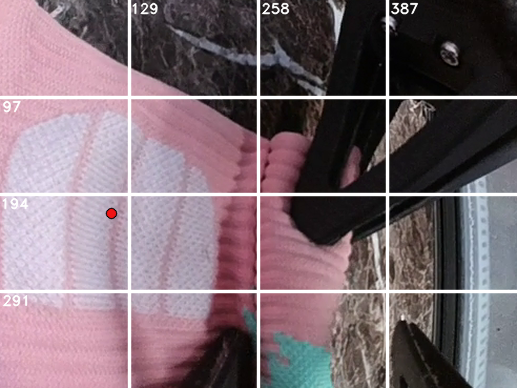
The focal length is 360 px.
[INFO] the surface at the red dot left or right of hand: Left.
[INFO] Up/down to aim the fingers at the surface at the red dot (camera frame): Up.
